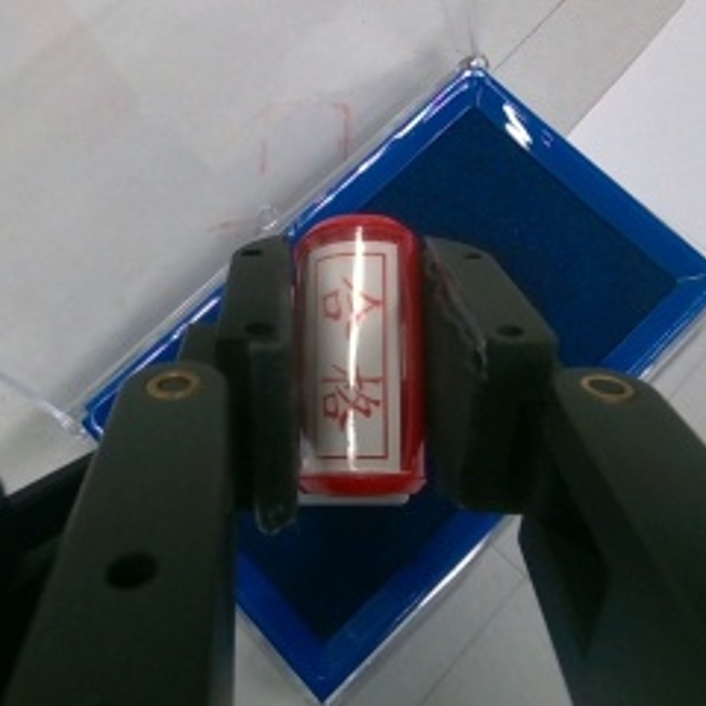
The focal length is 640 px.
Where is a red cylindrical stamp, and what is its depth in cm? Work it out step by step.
Location: (357, 257)
Opposite edges: (356, 215), (363, 495)
Apparent span = sqrt((363 - 356)^2 + (495 - 215)^2) = 280 px
Physical span ≈ 4.7 cm
Distance = focal length * physical span / apparent span = 640 * 4.7 / 280 = 10.7 cm
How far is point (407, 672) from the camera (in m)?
0.147
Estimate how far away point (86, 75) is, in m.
0.185
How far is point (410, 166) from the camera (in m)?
0.159
